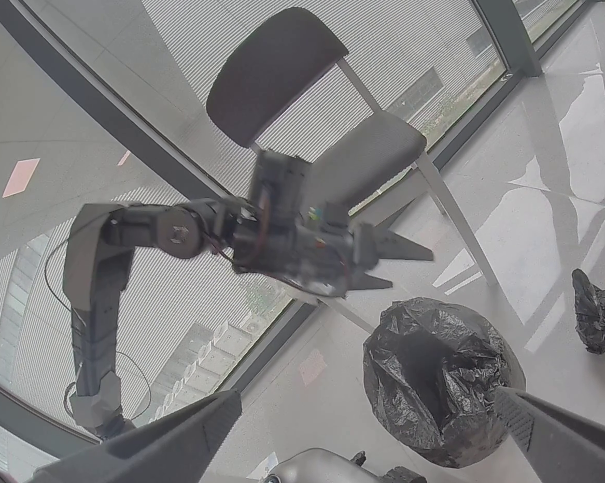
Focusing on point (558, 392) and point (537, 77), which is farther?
point (537, 77)

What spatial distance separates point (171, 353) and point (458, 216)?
116.7 centimetres

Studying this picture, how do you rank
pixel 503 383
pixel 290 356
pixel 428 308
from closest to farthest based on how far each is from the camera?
1. pixel 503 383
2. pixel 428 308
3. pixel 290 356

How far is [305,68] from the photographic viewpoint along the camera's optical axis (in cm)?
63.5

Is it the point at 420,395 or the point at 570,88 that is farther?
the point at 570,88

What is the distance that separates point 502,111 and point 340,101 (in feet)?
2.537

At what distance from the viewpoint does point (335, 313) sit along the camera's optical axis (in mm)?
978

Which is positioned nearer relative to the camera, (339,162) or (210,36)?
(339,162)

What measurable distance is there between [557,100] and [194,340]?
1.814 metres

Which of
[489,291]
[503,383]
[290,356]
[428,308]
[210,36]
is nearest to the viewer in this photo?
[503,383]

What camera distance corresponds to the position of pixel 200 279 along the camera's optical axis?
0.999 meters

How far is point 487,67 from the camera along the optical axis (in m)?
0.990

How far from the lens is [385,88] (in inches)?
37.08

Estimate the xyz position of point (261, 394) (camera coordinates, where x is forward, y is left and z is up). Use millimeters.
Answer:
(1010, 189, -612)

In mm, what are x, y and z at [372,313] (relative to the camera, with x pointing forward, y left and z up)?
(837, -224, -236)

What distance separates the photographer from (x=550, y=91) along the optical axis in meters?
0.774

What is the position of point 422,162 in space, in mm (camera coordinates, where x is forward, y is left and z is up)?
(403, -191, 134)

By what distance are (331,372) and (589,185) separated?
969 millimetres

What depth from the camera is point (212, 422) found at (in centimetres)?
6.8

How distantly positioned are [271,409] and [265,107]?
3.290ft

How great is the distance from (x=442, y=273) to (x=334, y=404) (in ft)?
1.685

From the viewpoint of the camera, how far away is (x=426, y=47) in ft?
2.998

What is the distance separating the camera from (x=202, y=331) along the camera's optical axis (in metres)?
1.066
